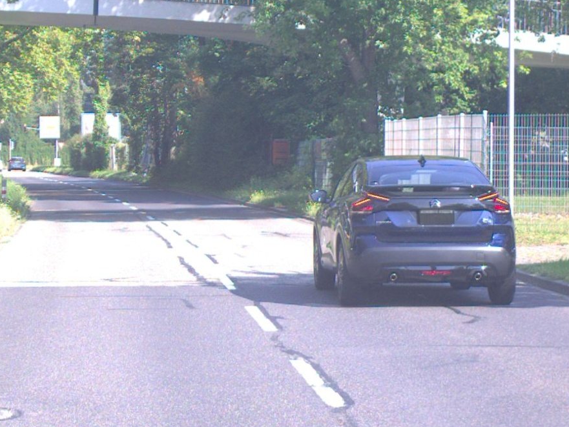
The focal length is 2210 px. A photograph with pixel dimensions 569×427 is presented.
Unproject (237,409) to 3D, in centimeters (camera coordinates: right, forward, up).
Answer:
(-28, 1331, -117)

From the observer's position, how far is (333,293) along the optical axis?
2420 centimetres

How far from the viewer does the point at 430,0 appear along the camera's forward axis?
50.4 m

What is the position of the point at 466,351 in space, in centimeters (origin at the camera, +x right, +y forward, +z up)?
(140, 1718, -106)

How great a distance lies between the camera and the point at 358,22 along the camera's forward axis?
52.3 meters

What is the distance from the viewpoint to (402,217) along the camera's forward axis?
21490mm

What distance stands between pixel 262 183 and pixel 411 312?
183ft

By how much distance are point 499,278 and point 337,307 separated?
164cm

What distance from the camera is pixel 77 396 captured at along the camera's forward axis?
45.7 ft

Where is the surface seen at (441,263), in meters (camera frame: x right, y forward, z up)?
(1.50, 21.36, -0.47)

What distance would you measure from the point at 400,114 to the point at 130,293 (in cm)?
2999

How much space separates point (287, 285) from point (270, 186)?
4457cm

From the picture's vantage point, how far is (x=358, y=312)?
21.4 m

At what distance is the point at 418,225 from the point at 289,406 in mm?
8304

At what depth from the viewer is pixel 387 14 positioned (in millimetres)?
51541

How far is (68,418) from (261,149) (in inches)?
2643

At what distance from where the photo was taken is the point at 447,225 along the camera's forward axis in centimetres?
2150

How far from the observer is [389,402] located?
536 inches
